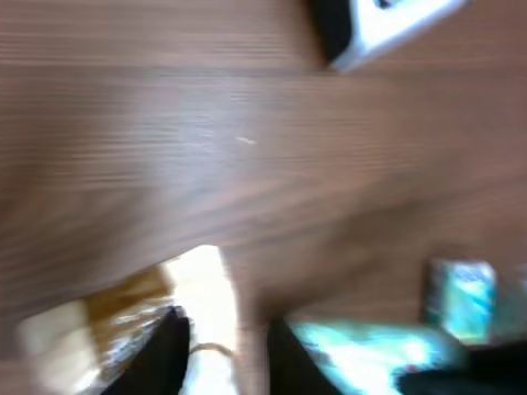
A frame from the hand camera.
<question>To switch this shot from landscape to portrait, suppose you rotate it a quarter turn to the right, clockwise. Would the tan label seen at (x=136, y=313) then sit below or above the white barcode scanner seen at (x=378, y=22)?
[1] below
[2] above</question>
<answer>2</answer>
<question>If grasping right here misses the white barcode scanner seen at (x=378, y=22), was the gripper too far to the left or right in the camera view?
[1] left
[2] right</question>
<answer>1</answer>
